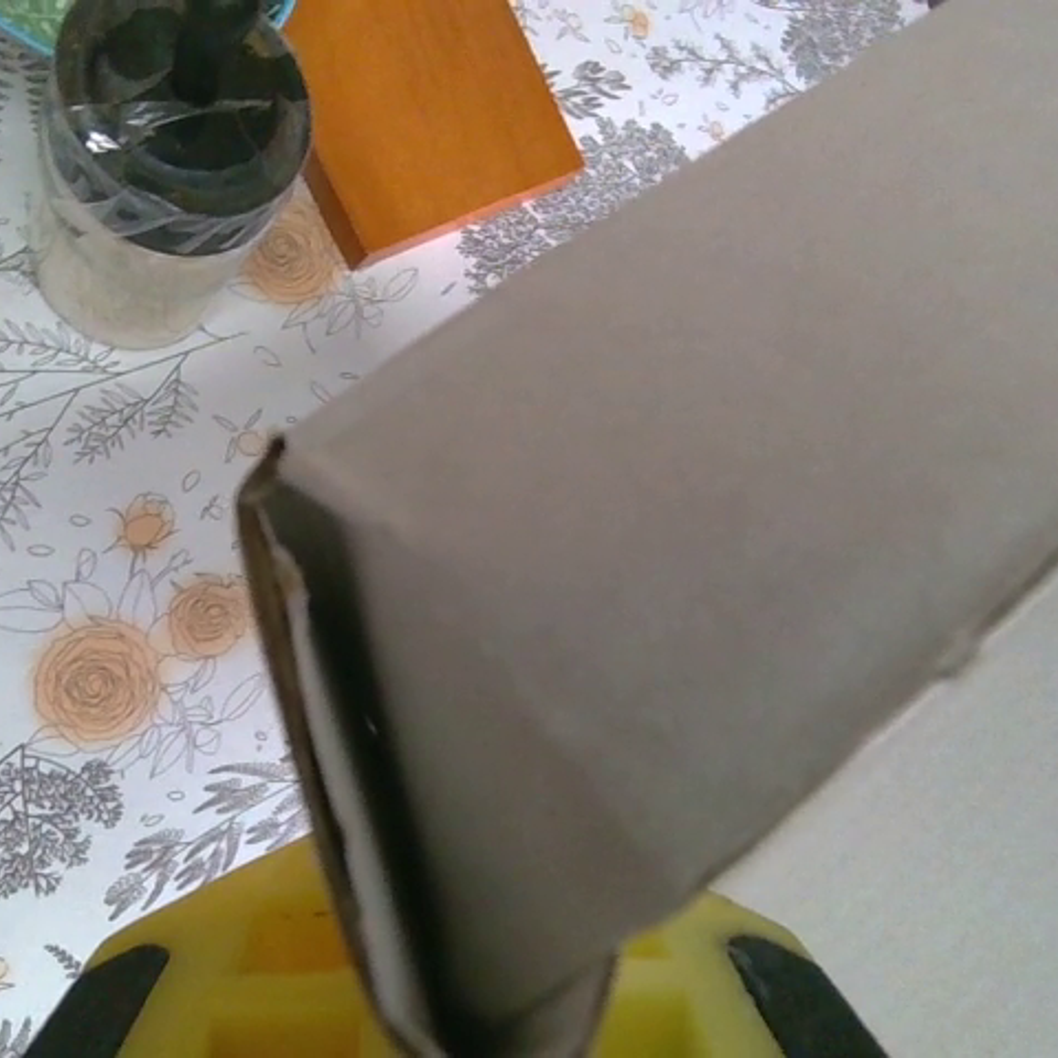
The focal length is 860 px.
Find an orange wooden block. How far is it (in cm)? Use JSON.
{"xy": [426, 100], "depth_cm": 34.2}
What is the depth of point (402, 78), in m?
0.337
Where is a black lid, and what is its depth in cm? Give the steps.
Position in the image: (168, 162)
Endpoints: (51, 127), (309, 127)
Size in the image = 309 - 51 = 258 px
Real size ≈ 6.1 cm
Depth = focal length * real size / size in the image = 860 * 6.1 / 258 = 20.3 cm
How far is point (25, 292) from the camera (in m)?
0.284
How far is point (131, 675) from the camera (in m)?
0.289
